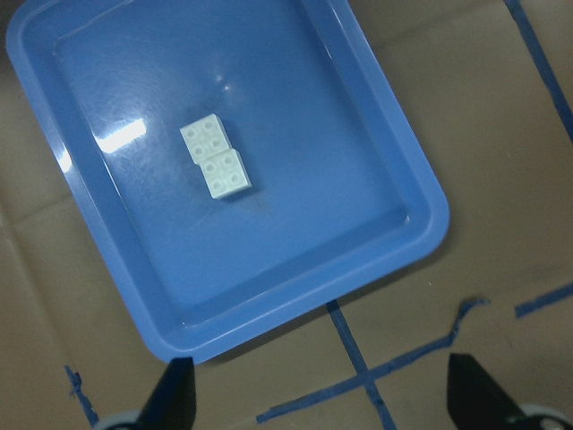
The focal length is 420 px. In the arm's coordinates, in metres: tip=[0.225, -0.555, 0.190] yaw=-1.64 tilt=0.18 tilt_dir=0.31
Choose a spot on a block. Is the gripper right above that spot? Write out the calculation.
Block: at (224, 169)
Spot straight below the gripper: (318, 299)
Offset right in the image ≈ -0.076 m
Offset up in the image ≈ 0.106 m
Image right, in the arm's axes = (cos(yaw), sin(yaw)) = (cos(-1.64), sin(-1.64)) = (-0.069, -0.998)
Image up, in the arm's axes = (-sin(yaw), cos(yaw)) = (0.998, -0.069)
Move = offset right × image right + offset up × image up = -0.076 × (-0.069, -0.998) + 0.106 × (0.998, -0.069) = (0.111, 0.069) m
New position = tip + move = (0.225, -0.555) + (0.111, 0.069) = (0.336, -0.486) m
Length of the move = √(0.111² + 0.069²) = 0.131 m
Lined up (within 0.02 m)? 0.131 ≥ 0.02, so no
